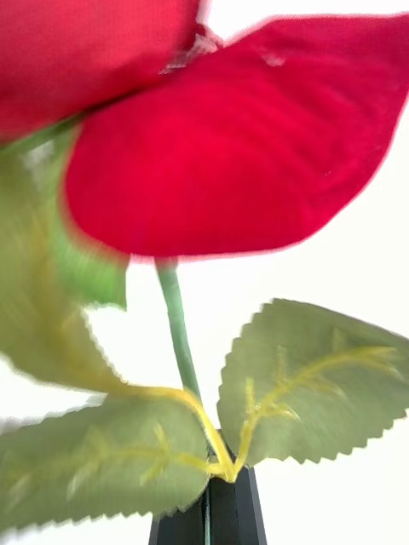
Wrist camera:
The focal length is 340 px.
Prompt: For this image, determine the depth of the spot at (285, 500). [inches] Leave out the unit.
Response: 6.6

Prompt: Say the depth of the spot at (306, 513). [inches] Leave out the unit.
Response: 6.8

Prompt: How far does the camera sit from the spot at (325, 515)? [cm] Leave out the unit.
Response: 17.5

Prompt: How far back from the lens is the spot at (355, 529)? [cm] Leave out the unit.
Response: 18.1

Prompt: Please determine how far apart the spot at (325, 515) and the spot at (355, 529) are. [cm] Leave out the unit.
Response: 2.4

